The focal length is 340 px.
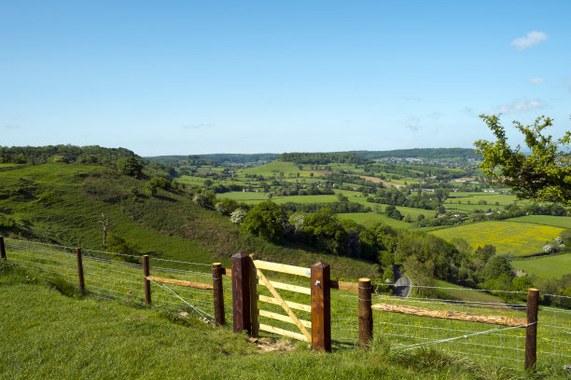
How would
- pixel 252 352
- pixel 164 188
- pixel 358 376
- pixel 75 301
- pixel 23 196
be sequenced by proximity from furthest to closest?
1. pixel 164 188
2. pixel 23 196
3. pixel 75 301
4. pixel 252 352
5. pixel 358 376

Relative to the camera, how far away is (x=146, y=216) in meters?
49.5

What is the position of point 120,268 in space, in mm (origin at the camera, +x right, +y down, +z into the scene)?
(-7506, 3594, 15375)

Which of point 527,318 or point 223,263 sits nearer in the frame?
point 527,318

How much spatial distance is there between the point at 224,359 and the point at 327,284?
2.11m

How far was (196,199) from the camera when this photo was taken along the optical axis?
6047 cm

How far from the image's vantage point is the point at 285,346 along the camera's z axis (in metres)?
6.46

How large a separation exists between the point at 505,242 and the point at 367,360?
8439 cm

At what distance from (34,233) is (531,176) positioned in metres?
38.9

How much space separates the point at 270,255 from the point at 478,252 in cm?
4601

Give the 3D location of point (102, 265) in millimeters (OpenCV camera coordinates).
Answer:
(-8165, 3387, 15023)

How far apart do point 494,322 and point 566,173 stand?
11.9m

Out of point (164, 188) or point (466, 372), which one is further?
point (164, 188)

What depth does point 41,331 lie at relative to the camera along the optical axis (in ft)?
21.4

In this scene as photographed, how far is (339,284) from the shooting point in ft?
20.5

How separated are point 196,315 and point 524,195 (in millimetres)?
15468

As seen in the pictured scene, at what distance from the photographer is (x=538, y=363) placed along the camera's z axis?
5207mm

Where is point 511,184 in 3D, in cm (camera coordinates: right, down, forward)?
(1029, -23, 1534)

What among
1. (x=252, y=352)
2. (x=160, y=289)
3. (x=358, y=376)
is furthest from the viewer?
(x=160, y=289)

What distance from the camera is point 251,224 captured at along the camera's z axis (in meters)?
51.5

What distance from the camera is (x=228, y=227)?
53156 millimetres

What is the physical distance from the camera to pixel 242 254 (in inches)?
268

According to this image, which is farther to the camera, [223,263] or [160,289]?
[223,263]
